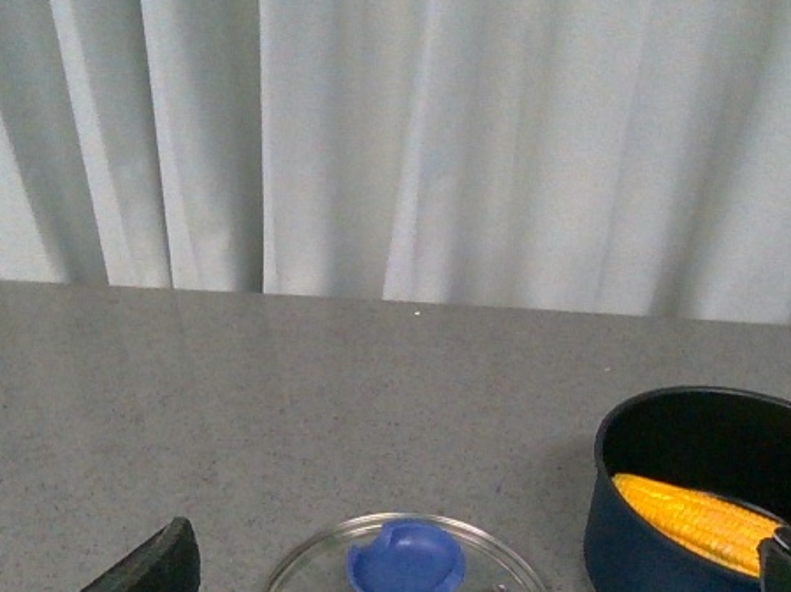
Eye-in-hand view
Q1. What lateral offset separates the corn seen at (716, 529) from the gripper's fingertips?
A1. Right: 15.5 centimetres.

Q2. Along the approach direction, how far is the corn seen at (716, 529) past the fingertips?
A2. Approximately 20.9 centimetres.

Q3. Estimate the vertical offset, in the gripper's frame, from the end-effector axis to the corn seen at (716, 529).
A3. Down: 17.6 centimetres.

